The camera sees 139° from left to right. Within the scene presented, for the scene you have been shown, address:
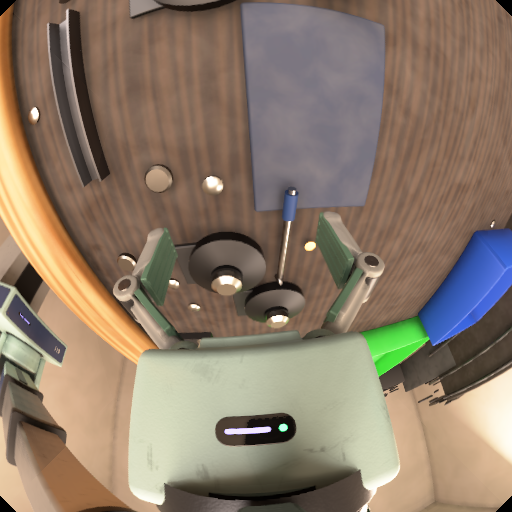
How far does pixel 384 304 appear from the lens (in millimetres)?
463

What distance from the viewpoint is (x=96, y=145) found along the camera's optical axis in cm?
16.4

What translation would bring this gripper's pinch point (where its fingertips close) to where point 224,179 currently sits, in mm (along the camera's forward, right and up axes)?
(90, -28, 71)

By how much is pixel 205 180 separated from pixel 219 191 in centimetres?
2.1

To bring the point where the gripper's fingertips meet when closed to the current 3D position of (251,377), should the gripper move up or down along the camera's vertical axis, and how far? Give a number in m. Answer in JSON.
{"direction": "down", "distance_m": 0.046}

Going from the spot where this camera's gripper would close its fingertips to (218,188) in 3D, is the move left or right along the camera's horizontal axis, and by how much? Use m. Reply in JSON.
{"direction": "left", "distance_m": 0.034}

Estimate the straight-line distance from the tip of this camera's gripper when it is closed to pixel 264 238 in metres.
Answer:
0.15

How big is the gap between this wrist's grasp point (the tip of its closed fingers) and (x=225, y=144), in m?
0.12

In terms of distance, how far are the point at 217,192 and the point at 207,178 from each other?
20 millimetres

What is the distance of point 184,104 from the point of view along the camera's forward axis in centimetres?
16.3

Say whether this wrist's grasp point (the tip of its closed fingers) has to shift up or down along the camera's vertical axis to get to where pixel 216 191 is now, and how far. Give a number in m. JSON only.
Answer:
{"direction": "up", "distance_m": 0.057}

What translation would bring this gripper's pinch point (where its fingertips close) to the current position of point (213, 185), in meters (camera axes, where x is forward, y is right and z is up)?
(0.085, -0.039, 0.063)

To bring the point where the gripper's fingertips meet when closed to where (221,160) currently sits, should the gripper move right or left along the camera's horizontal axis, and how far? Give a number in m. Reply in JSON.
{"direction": "left", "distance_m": 0.030}

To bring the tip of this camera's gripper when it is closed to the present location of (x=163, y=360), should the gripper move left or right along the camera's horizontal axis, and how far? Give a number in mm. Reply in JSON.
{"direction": "left", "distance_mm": 19}

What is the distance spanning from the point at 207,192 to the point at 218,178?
0.81 inches

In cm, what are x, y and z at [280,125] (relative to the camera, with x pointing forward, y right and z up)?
(18.1, 2.4, 12.9)

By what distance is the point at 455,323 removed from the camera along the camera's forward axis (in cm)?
37.4

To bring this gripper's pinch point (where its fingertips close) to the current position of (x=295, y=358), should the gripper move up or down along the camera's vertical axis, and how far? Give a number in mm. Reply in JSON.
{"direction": "down", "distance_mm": 42}

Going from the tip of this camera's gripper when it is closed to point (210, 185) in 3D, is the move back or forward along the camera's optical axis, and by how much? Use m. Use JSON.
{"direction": "forward", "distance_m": 0.084}

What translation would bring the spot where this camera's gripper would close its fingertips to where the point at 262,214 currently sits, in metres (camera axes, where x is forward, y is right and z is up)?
(0.127, 0.016, 0.037)
